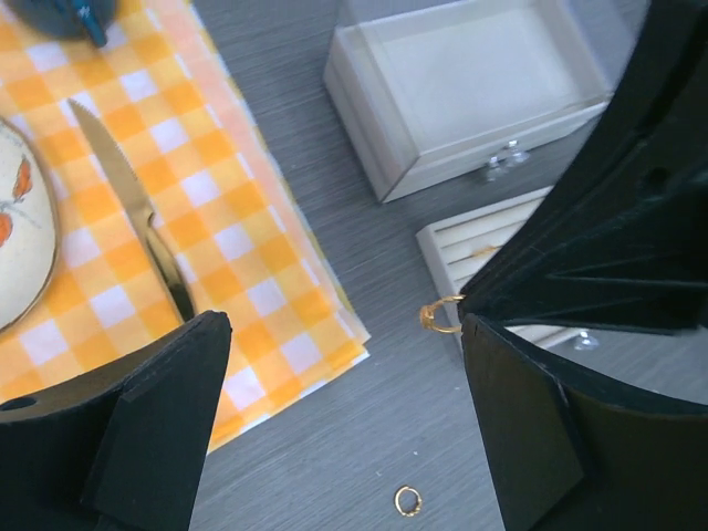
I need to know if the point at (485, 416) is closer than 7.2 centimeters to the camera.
no

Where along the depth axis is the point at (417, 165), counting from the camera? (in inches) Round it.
12 inches

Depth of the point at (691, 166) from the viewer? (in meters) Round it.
0.11 meters

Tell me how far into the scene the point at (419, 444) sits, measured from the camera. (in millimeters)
355 millimeters

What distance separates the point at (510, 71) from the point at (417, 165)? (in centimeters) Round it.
17 centimeters

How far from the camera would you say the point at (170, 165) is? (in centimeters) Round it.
35 centimeters

